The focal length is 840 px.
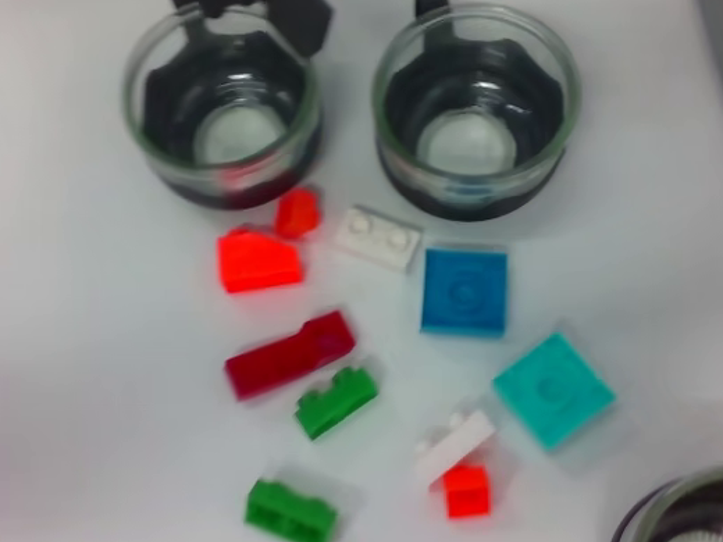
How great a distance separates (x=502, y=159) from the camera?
354 mm

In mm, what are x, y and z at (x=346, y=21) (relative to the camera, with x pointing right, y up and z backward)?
(-7, 114, -384)

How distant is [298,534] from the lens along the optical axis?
301 millimetres

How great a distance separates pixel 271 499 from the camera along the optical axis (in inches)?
11.88

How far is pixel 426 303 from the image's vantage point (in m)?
0.326

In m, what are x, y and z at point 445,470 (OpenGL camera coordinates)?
(0.030, -0.071, -0.302)

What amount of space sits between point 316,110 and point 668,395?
170 millimetres

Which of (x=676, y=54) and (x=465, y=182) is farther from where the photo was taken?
(x=676, y=54)

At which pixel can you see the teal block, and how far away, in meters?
(554, 389), 0.311 meters

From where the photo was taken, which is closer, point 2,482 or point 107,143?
point 2,482

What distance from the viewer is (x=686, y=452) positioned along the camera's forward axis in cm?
31.0

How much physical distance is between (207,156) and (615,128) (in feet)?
0.568

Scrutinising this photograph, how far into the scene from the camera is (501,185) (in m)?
0.311

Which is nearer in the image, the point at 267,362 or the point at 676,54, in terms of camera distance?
the point at 267,362

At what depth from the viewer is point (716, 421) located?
12.34 inches

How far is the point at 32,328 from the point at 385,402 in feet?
0.476

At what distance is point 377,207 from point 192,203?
78 millimetres

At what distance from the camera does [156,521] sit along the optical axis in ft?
1.014
